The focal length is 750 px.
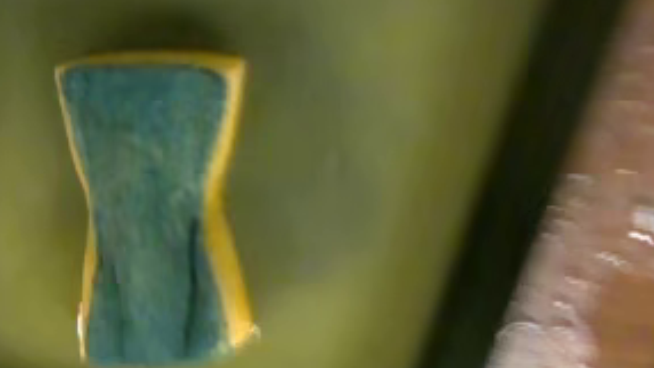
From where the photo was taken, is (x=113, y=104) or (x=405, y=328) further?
(x=405, y=328)

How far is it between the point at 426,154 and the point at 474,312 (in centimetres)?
5.2

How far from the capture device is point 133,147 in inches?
8.20

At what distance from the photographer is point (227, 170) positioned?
9.35 inches

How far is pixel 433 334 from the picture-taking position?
0.831ft

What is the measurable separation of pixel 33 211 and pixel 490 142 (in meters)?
0.149

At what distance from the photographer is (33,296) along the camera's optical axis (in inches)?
9.37

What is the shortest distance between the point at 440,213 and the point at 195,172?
0.084 metres

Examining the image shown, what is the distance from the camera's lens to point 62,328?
241mm

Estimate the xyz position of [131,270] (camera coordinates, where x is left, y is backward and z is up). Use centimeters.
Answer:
(5.8, -21.5, -2.6)

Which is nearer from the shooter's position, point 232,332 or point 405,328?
point 232,332

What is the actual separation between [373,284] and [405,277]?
11 mm

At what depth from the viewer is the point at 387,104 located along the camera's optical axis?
0.785 ft

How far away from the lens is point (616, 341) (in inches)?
10.61

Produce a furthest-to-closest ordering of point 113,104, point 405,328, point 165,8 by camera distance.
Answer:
point 405,328 → point 165,8 → point 113,104

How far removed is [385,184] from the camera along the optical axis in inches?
9.63

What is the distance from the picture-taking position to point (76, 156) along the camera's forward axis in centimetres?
21.0

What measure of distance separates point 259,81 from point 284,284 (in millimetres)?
68

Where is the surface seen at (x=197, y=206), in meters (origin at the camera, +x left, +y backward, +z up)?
(0.038, -0.213, -0.007)

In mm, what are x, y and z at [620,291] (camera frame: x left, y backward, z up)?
(-99, -266, -37)

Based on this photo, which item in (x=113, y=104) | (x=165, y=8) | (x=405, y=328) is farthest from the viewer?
(x=405, y=328)

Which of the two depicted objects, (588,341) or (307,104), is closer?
(307,104)
